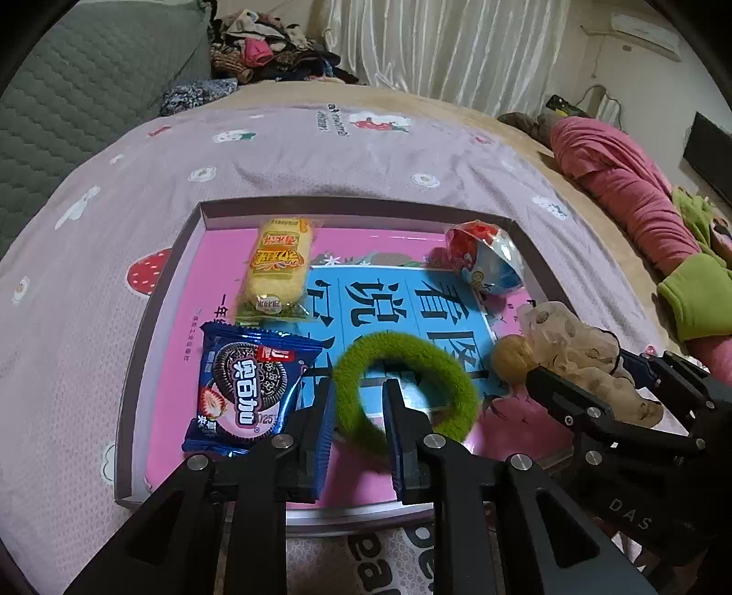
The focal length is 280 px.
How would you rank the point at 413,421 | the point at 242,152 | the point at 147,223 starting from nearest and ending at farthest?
1. the point at 413,421
2. the point at 147,223
3. the point at 242,152

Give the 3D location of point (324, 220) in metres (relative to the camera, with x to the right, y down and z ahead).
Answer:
(-0.032, -0.080, 0.235)

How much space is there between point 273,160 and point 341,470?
33.4 cm

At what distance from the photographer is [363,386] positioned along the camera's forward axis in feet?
0.519

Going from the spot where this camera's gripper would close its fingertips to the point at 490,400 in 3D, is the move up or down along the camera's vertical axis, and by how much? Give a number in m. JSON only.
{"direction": "down", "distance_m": 0.021}

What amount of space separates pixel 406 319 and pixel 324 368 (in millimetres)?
66

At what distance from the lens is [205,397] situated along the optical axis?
4.53 inches

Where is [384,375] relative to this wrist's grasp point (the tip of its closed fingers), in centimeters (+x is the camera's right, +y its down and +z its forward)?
(1.4, 0.1, 3.3)

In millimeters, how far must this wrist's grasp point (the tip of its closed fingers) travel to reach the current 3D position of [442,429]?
48

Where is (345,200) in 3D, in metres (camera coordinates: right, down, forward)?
(-0.014, -0.096, 0.228)

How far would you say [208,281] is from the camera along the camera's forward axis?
187mm

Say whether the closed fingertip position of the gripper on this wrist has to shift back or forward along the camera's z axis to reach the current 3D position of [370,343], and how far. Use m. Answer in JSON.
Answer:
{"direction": "forward", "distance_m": 0.021}

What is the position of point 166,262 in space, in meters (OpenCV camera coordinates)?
(-0.133, -0.035, 0.158)

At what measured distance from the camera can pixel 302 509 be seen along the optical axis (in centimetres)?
11.2

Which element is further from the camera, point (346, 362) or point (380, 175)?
point (380, 175)

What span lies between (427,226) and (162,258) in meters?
0.241

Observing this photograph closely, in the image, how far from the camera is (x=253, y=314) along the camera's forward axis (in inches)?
6.93

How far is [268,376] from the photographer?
129 millimetres

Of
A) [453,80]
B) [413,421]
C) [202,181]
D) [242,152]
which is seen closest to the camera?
[413,421]

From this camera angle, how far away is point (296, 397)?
0.413 ft

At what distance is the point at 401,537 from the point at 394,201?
0.246 m

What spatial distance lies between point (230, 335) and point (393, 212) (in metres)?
0.174

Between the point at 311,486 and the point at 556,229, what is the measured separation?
41.6 centimetres

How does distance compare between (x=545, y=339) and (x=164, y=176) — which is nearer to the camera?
(x=545, y=339)

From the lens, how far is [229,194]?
0.249 m

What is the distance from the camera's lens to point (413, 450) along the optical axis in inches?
2.98

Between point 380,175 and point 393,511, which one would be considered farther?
point 380,175
